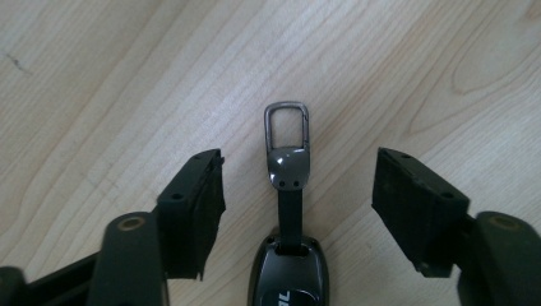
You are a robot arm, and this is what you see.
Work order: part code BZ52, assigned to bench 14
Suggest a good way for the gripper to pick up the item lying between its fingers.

Grip it gently by its sides

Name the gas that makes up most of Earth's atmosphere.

Nitrogen

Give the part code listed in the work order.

BZ52

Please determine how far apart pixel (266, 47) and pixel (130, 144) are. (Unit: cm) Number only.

8.7

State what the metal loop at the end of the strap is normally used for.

Attaching it to keys or a bag

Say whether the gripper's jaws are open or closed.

Open

